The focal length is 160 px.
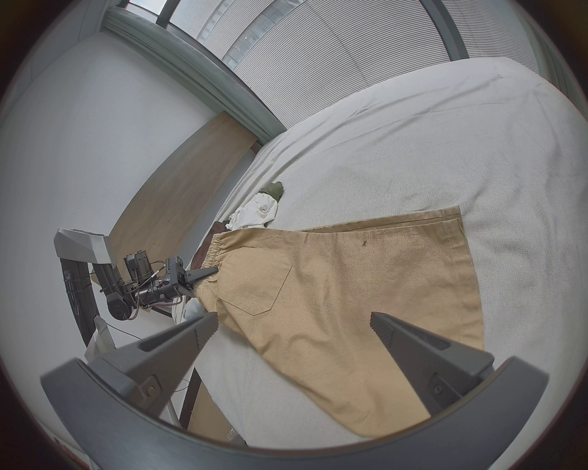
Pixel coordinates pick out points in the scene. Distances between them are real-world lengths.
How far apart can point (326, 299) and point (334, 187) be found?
0.250 meters

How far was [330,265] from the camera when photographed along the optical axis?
0.239 metres

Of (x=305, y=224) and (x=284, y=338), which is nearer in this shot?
(x=284, y=338)

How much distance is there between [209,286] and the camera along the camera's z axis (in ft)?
0.978

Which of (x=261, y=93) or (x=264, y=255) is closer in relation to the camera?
(x=264, y=255)

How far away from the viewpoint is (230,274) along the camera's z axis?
29.5cm

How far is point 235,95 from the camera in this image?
89.0cm

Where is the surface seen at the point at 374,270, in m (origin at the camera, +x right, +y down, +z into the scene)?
(0.109, 0.047, 0.197)

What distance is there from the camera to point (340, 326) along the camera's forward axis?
183 millimetres

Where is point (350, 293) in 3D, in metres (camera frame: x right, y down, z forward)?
(0.077, 0.078, 0.201)

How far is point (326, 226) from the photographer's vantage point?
0.909 feet

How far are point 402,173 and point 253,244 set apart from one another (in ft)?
1.084

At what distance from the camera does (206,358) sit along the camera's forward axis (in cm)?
31.8

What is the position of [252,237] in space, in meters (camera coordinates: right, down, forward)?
(-0.092, 0.003, 0.348)

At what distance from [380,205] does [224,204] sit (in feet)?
2.965

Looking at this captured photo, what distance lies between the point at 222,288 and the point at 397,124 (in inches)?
21.90

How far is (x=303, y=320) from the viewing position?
207mm

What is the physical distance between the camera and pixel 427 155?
0.219 m

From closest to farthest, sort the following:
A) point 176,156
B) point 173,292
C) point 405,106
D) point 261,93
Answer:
point 173,292
point 405,106
point 176,156
point 261,93

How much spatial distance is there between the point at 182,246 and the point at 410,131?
1.118 m

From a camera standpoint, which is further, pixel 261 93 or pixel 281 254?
pixel 261 93

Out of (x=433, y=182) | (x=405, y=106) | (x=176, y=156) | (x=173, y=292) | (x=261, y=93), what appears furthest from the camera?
(x=261, y=93)

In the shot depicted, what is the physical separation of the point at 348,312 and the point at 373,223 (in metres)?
0.131
